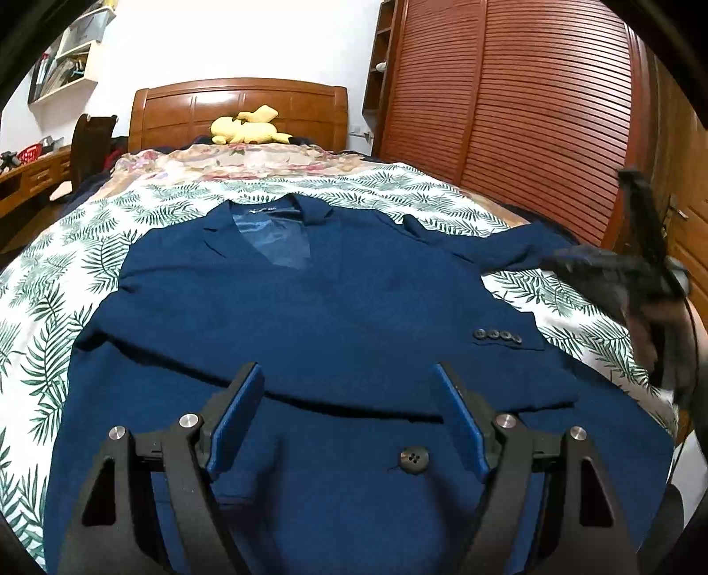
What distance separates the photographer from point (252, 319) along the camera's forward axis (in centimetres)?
21.8

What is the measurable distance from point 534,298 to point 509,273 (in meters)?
0.073

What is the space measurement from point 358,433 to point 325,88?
192.8cm

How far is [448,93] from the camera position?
0.893m

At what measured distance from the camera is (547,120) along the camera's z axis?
551mm

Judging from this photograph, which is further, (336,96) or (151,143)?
(336,96)

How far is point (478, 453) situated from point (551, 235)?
0.647 m

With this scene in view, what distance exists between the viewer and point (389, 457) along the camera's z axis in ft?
0.441

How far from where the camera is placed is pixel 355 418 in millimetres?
155

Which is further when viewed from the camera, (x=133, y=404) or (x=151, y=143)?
(x=151, y=143)

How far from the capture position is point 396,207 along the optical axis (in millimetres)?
599

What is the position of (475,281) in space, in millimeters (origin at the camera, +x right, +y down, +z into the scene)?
(168, -22, 334)

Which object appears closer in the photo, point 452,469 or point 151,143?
point 452,469

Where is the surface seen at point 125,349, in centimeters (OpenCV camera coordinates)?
(-17.3, 4.0, 15.7)

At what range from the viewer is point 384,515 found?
0.338 feet

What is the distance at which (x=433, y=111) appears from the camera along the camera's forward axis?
1.009 meters

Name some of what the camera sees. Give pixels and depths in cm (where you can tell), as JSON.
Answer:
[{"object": "yellow plush toy", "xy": [248, 125], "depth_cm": 118.9}, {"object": "navy blue suit jacket", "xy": [309, 309], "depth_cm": 24.4}, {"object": "large button", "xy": [414, 459], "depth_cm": 13.2}, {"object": "wooden headboard", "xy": [238, 105], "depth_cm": 122.2}, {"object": "leaf-print cover", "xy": [40, 319]}, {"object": "slatted wooden wardrobe", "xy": [531, 111], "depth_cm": 58.8}]

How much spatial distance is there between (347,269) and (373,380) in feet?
0.533
